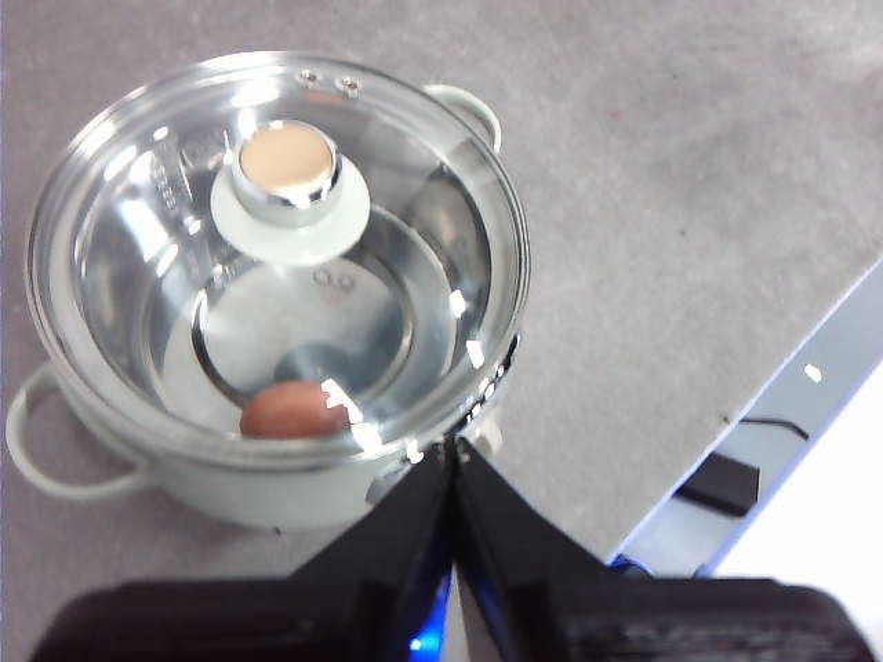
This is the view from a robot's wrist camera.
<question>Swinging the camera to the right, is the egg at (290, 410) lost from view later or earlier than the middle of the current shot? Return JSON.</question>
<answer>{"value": "earlier"}</answer>
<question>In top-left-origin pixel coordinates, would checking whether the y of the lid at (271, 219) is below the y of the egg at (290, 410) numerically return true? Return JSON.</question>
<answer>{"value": "yes"}</answer>
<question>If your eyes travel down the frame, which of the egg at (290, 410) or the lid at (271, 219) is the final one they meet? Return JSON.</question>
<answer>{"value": "the egg"}</answer>
